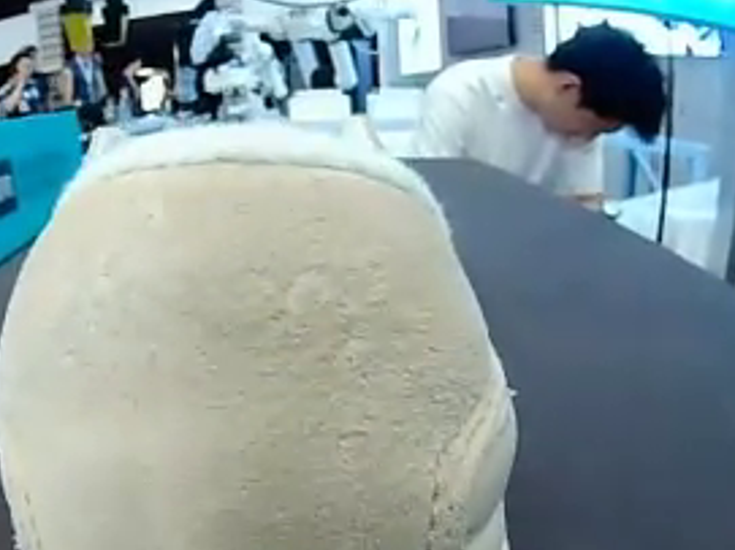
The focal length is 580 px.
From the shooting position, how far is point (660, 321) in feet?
1.098

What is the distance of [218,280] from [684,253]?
2.077 metres

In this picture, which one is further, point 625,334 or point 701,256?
point 701,256

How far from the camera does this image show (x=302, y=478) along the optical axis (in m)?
0.066

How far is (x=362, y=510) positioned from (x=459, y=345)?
2.5 cm

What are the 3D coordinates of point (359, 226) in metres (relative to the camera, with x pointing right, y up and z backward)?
(-0.001, 0.006, -0.074)

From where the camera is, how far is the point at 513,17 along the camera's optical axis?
4.897 metres

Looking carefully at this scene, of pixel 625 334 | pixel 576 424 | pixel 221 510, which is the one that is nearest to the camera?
pixel 221 510

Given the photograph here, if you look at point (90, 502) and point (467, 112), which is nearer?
point (90, 502)

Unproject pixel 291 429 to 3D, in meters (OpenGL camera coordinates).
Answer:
(-0.009, -0.019, -0.067)

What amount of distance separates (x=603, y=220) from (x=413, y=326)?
0.595m

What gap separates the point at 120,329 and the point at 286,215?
25mm

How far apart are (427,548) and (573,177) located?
1329mm

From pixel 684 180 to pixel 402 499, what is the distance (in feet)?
9.065

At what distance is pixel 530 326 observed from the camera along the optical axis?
0.320m

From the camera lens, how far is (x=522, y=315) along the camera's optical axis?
0.336m

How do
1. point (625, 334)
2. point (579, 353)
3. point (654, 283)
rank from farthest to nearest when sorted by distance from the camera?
point (654, 283) > point (625, 334) > point (579, 353)

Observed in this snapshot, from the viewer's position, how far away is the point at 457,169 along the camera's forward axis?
3.037 ft

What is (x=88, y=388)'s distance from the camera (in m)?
0.067

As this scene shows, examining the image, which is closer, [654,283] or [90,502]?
[90,502]

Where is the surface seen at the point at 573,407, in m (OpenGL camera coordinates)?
(0.092, -0.055, -0.238)

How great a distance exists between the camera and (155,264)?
6.8 centimetres

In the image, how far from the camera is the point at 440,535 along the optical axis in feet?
0.224
